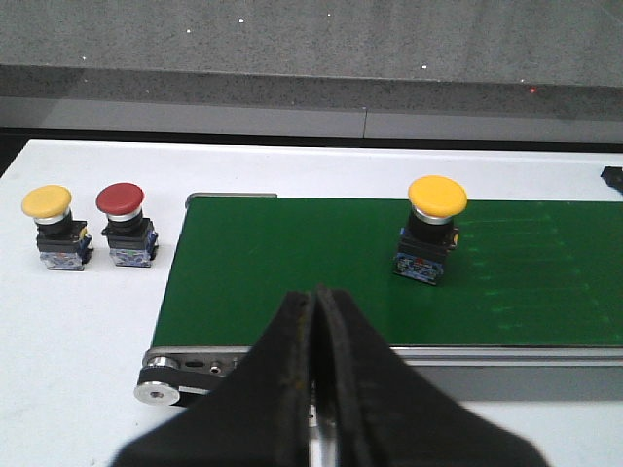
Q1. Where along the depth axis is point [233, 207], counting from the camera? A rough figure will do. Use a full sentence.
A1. Measured from the camera, point [233, 207] is 409 mm away.

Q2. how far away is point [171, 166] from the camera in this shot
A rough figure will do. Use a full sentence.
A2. The distance between the lens and point [171, 166] is 559 mm.

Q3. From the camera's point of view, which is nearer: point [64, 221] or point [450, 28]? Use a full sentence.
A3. Between point [64, 221] and point [450, 28], the one closer to the camera is point [64, 221].

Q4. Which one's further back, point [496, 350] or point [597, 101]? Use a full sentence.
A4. Of point [496, 350] and point [597, 101], the more distant from the viewpoint is point [597, 101].

